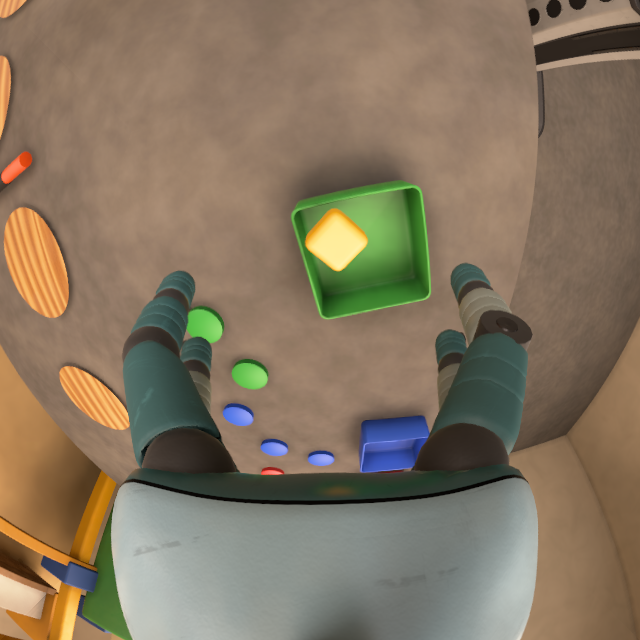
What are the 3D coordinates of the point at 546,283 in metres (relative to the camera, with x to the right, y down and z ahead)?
(1.326, -0.214, 1.247)

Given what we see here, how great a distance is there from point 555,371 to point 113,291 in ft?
8.579

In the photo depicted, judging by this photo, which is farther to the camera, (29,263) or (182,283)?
(29,263)

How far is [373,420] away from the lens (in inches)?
19.82

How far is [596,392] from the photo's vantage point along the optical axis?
6.204 ft

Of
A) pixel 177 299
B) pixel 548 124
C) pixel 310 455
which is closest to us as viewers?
pixel 177 299

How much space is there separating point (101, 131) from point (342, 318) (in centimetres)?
43.0

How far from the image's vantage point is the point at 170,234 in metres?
0.313

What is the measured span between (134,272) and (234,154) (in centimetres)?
22.4

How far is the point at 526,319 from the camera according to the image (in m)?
1.387

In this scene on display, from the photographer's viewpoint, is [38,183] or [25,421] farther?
[25,421]

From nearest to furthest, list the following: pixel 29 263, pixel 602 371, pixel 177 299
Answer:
1. pixel 177 299
2. pixel 29 263
3. pixel 602 371

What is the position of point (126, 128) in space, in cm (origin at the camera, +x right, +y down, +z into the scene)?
(-24.1, -23.8, 22.9)

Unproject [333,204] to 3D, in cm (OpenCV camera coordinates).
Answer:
(1.5, -13.0, 29.4)

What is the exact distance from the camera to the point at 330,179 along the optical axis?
281mm

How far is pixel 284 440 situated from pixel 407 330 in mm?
355

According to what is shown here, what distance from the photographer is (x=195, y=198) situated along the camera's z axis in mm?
289

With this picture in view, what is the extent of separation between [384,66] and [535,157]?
0.222 m

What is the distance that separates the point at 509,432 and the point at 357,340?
362 millimetres

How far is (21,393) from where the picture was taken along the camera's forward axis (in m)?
0.805

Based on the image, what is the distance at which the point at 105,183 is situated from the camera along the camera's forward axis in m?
0.265

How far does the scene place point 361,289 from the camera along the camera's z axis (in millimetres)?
350

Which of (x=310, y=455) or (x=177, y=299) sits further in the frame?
(x=310, y=455)
